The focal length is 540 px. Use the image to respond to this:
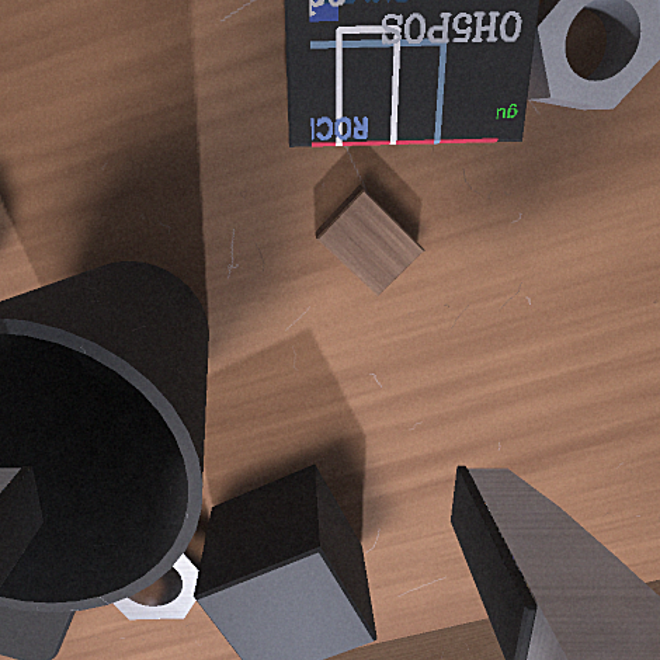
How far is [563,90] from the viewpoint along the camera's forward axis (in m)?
0.15

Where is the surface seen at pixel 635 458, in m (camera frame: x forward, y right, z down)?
(0.223, 0.123, 0.052)

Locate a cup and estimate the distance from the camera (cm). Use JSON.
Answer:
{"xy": [75, 424], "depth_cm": 17.0}

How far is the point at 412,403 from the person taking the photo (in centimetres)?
20.8

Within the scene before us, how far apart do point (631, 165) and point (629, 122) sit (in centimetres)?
1.3

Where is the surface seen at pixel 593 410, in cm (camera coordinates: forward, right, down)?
(21.4, 10.2, 3.1)

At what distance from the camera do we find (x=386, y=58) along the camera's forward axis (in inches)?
5.72

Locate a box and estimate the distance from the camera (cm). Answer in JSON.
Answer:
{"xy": [409, 41], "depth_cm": 14.4}

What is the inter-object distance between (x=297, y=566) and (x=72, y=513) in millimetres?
72

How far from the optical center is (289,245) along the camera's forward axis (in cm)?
18.3

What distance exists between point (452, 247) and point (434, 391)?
55 mm

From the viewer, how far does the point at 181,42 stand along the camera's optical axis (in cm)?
15.9

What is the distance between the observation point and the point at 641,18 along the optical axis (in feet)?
0.49

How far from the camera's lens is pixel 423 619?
0.25 m

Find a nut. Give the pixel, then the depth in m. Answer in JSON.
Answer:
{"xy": [624, 30], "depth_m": 0.157}

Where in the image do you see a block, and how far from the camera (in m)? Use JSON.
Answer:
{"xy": [368, 240], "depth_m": 0.172}

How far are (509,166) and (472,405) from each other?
0.09 m

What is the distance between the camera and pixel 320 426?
209 millimetres
